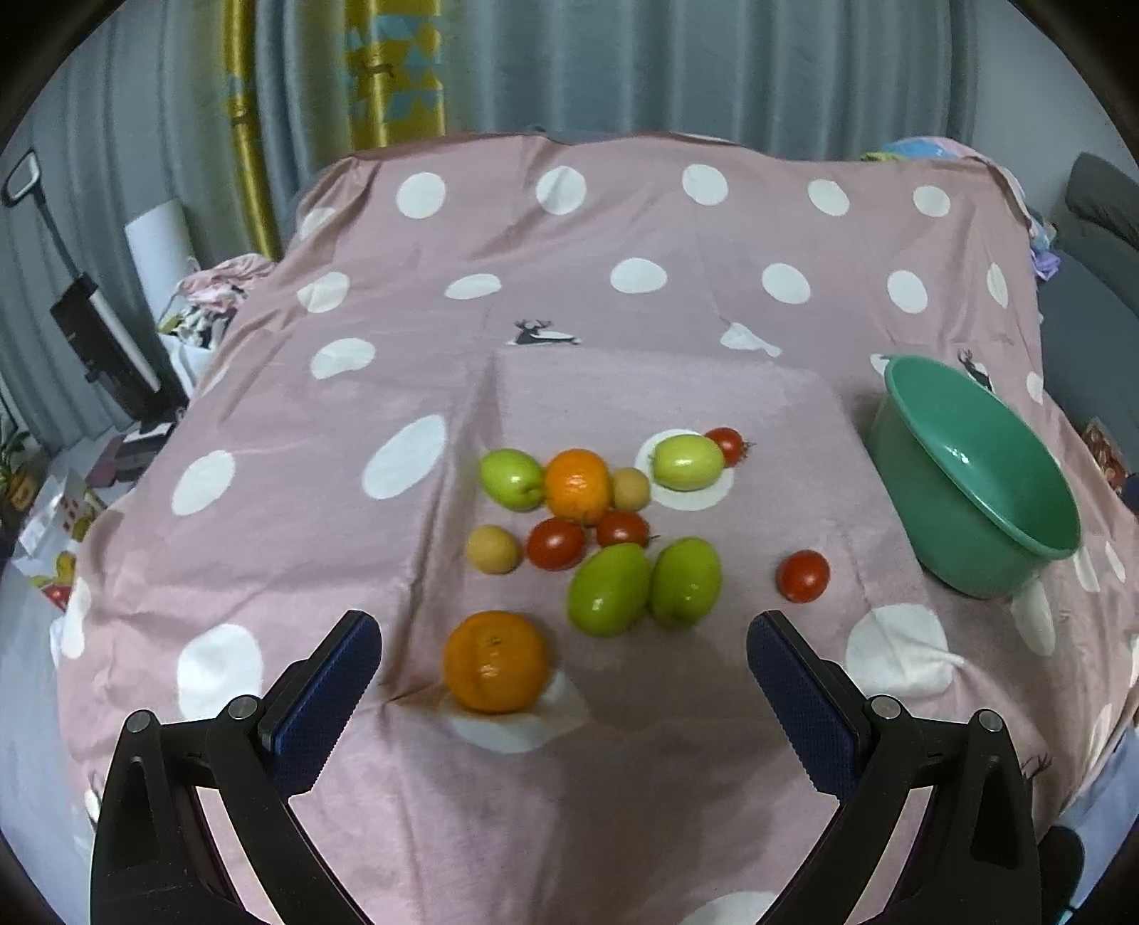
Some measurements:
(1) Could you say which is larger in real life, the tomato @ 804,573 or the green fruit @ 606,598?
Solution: green fruit
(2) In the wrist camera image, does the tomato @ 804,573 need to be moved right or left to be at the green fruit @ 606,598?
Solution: left
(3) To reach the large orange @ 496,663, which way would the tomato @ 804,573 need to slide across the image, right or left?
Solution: left
